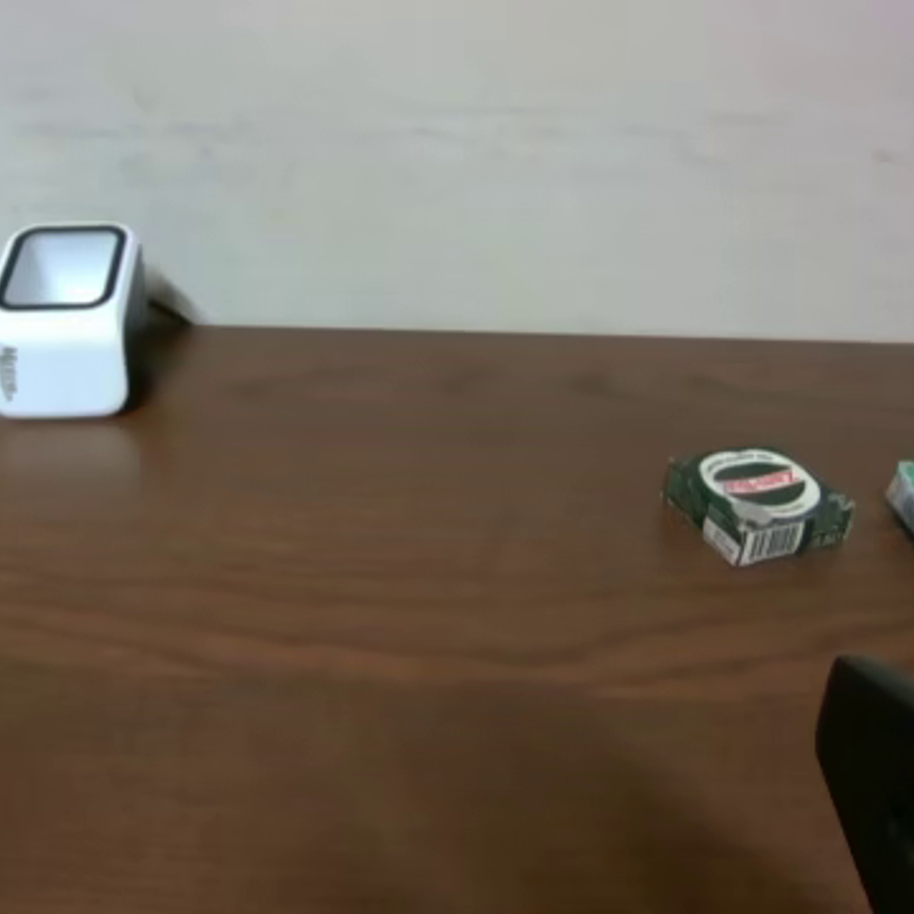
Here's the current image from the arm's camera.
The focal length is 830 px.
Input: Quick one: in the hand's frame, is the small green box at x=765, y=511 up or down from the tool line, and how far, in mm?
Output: 109 mm down.
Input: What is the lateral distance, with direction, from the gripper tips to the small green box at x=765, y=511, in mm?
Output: 177 mm right.
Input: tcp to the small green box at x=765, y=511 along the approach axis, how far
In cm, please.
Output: 26.1 cm.
